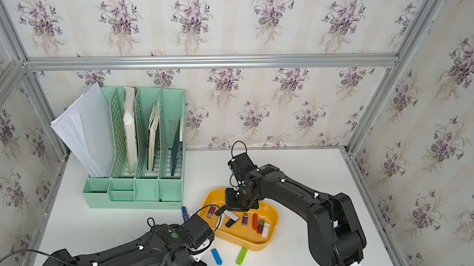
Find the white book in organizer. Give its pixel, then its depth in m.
(132, 162), 1.075 m
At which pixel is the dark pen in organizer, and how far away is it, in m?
(172, 169), 1.122 m
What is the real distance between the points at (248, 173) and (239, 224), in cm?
28.4
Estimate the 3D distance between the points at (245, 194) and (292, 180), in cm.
17.7
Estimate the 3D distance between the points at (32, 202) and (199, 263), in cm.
64.9
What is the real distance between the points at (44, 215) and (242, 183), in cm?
73.9
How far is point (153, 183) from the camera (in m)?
1.021
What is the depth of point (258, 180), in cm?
73.4
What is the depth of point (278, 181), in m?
0.698
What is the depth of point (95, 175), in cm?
105.4
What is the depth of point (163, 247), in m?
0.586
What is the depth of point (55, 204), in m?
1.062
